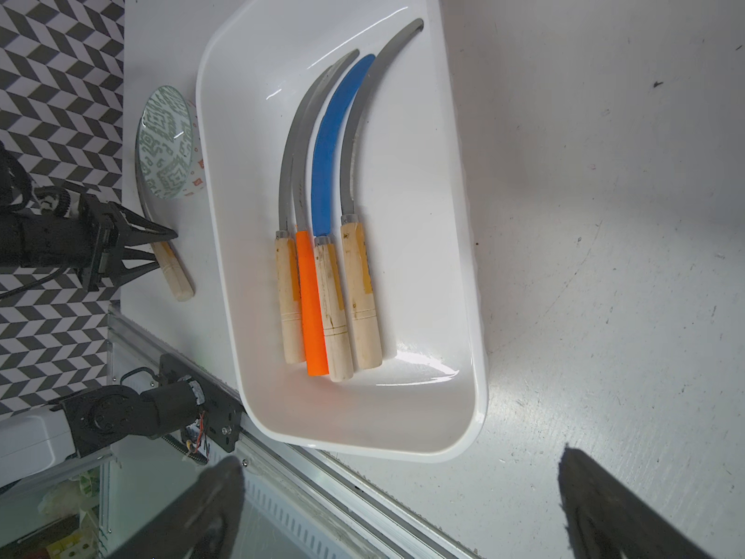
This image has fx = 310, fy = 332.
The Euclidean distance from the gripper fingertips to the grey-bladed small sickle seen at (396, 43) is 29.2 centimeters.
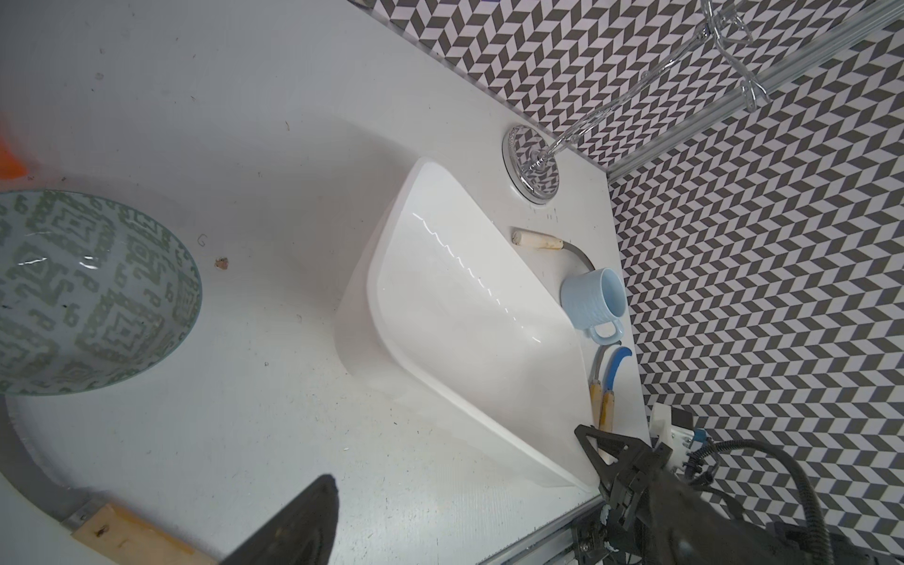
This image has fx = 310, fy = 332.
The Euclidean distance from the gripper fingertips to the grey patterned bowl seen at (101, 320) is 30.6 centimeters.
